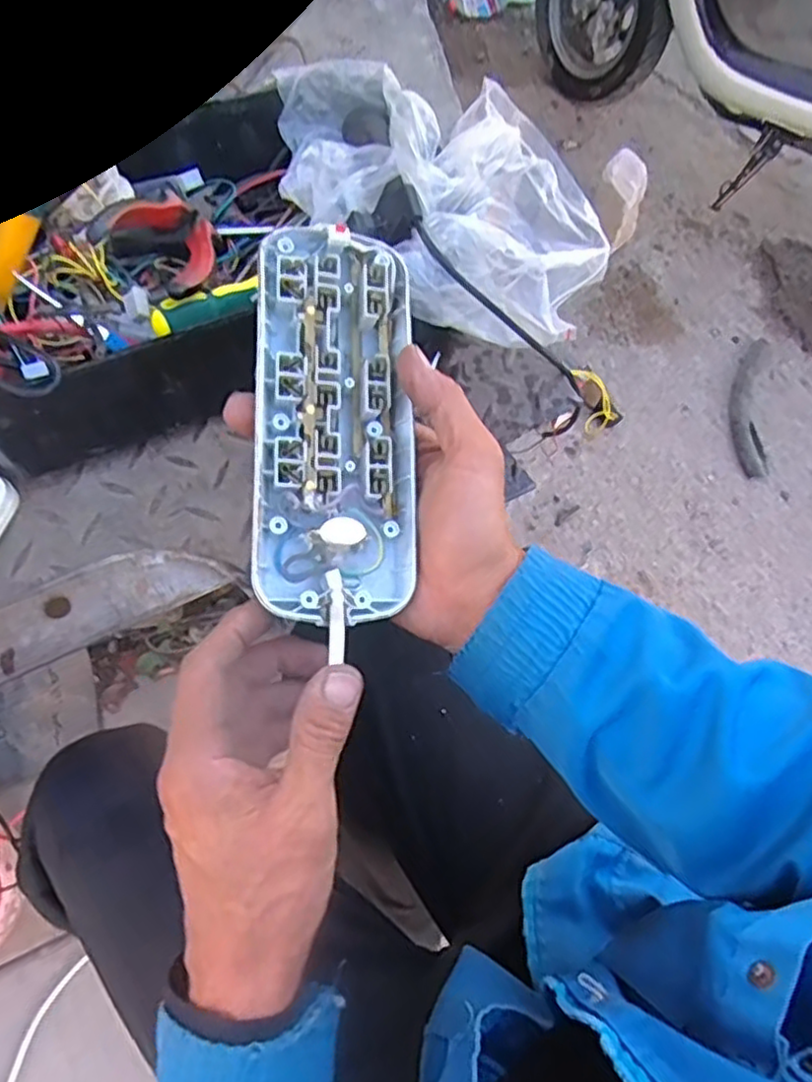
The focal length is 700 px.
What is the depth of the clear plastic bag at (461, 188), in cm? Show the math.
Edge pixels: (279, 69), (573, 335)
Actual span ~ 27.4 cm
Span in pixels = sqrt((573 - 279)**2 + (335 - 69)**2) = 396 px
Distance from the camera = focal length * actual span / span in pixels = 700 * 27.4 / 396 = 48.4 cm
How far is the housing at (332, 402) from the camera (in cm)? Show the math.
Edge pixels: (324, 225), (322, 627)
Actual span ~ 19.6 cm
Span in pixels = sqrt((324 - 322)**2 + (627 - 225)**2) = 402 px
Distance from the camera = focal length * actual span / span in pixels = 700 * 19.6 / 402 = 34.1 cm
